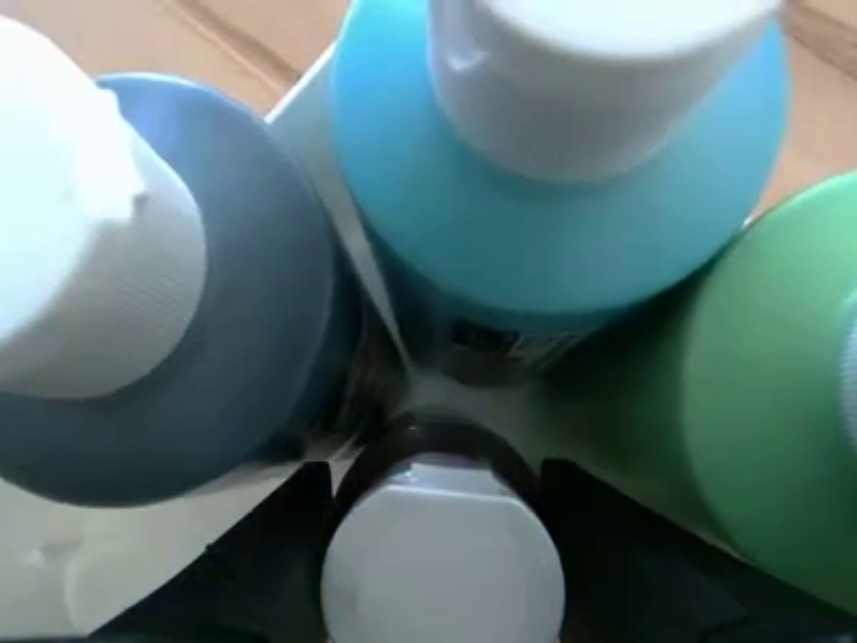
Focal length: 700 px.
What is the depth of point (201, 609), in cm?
6.2
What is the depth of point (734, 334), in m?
0.07
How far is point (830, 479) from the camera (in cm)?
6.3
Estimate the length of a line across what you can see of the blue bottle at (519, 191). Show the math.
Real size ≈ 4.2 cm
Endpoints: (351, 191), (759, 191)
Size in the image = 759 - 351 = 408 px
